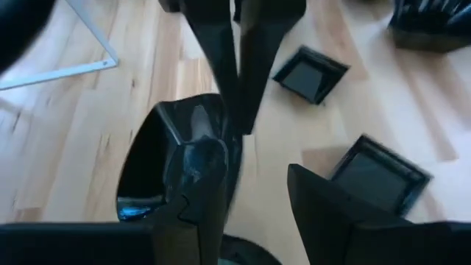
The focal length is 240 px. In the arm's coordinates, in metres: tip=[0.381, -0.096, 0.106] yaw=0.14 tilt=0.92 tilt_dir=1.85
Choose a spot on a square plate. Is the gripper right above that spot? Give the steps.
Square plate: at (310, 74)
Where the gripper would land: (273, 225)
Offset right in the picture ≈ 0.054 m
Offset up in the picture ≈ 0.157 m
Picture right, in the arm's axes = (cos(yaw), sin(yaw)) = (cos(0.14), sin(0.14)) = (0.990, 0.140)
Picture up, in the arm's axes = (-sin(yaw), cos(yaw)) = (-0.140, 0.990)
Move = offset right × picture right + offset up × picture up = 0.054 × (0.990, 0.140) + 0.157 × (-0.140, 0.990) = (0.031, 0.163) m
Goal = tip + move = (0.381, -0.096) + (0.031, 0.163) = (0.412, 0.067) m
Distance to move = √(0.031² + 0.163²) = 0.166 m
Lined up (within 0.02 m)? 0.166 ≥ 0.02, so no
